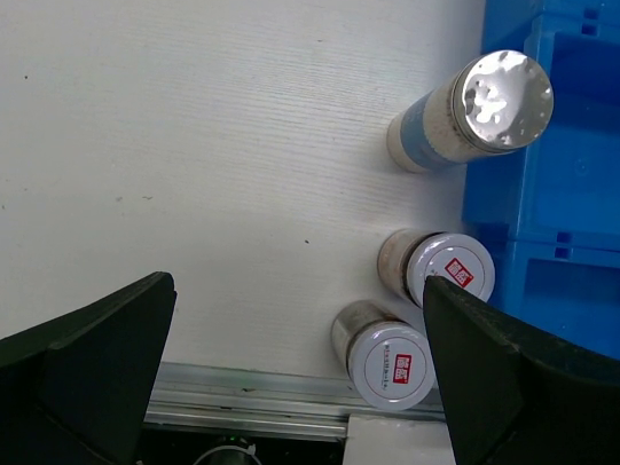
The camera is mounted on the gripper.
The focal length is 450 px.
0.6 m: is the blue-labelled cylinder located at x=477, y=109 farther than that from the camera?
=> nope
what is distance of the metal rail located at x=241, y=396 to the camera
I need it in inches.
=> Around 16 in.
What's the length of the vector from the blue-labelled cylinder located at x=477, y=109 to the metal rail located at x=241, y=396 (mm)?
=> I get 306 mm.
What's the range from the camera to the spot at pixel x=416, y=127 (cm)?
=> Looks like 32 cm.
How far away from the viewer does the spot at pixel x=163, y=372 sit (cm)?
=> Close to 39 cm.
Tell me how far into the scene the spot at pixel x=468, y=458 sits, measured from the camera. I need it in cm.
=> 11 cm from the camera.
